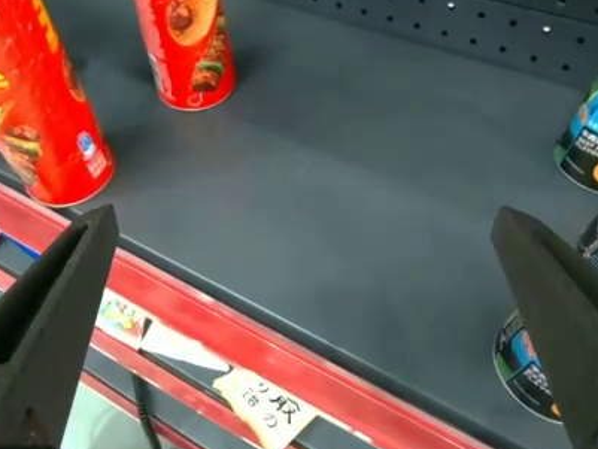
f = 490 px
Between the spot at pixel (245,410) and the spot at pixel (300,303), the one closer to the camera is the spot at pixel (300,303).
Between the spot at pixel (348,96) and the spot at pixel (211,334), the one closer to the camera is the spot at pixel (211,334).
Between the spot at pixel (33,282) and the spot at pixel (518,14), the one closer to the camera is the spot at pixel (33,282).
